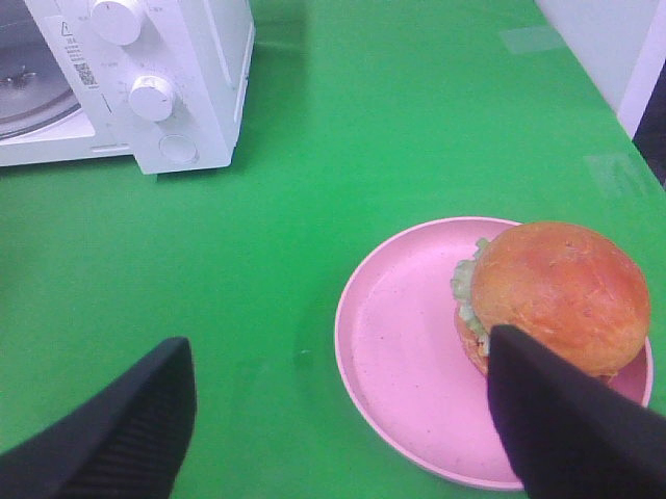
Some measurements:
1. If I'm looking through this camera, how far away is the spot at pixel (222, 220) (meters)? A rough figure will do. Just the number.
0.49
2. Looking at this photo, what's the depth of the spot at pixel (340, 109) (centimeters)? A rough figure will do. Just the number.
58
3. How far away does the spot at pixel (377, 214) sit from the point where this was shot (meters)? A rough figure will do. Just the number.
0.48
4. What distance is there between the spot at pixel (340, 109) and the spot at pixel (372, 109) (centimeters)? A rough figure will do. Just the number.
3
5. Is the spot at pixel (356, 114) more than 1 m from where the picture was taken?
nope
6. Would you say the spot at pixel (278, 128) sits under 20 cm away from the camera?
nope
